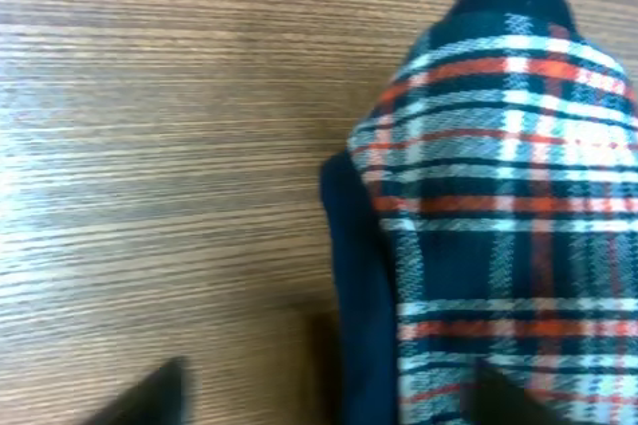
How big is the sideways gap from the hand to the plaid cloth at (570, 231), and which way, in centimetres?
6.4 cm right.
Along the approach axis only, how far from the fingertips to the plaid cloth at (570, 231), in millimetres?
Approximately 32 mm.
